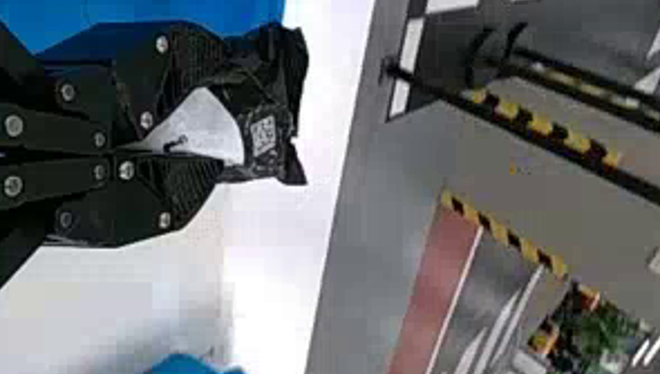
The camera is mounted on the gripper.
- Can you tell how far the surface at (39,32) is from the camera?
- The camera is 0.272 m from the surface at (39,32).
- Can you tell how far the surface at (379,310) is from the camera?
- The camera is 3.041 m from the surface at (379,310).
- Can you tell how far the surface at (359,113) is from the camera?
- The camera is 1.862 m from the surface at (359,113).
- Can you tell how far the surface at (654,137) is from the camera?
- The camera is 2.205 m from the surface at (654,137).
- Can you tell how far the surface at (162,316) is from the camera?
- The camera is 0.479 m from the surface at (162,316).
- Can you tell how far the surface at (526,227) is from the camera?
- The camera is 2.477 m from the surface at (526,227).
